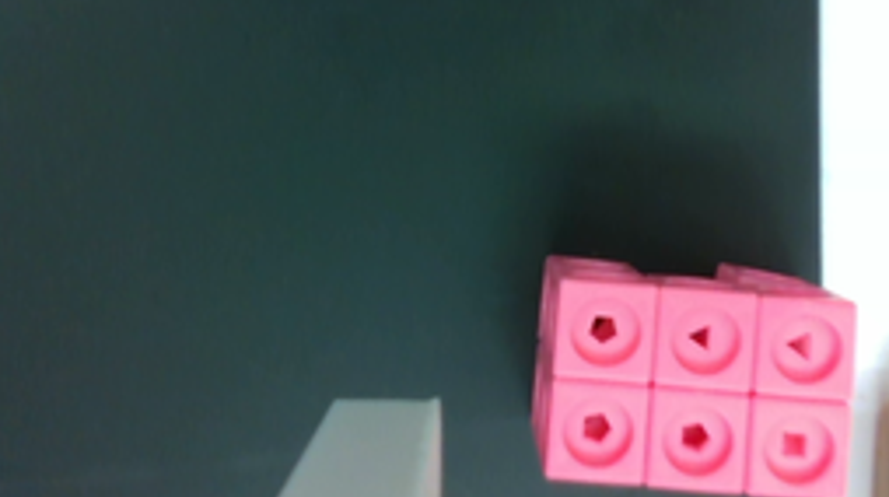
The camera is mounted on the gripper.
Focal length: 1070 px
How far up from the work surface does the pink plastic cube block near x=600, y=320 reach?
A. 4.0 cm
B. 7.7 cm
A
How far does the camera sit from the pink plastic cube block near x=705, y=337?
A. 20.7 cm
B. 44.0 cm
A
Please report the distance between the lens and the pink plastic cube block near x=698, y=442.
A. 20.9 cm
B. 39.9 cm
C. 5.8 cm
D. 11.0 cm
A
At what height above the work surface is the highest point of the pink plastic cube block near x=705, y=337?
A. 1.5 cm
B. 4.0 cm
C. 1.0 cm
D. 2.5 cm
B
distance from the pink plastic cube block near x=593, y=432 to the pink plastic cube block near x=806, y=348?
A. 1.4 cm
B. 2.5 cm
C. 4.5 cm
C
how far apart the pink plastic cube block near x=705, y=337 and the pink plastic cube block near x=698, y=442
2.1 cm
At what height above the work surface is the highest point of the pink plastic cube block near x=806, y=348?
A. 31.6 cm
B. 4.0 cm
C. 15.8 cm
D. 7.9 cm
B
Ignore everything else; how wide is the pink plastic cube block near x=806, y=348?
1.8 cm
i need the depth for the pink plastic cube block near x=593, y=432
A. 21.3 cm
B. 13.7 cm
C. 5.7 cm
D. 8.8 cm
A
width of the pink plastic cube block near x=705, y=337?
1.8 cm
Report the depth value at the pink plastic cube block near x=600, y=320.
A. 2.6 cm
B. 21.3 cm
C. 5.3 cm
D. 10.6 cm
B
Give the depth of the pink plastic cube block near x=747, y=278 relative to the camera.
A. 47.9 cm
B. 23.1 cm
B
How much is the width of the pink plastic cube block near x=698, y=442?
1.8 cm
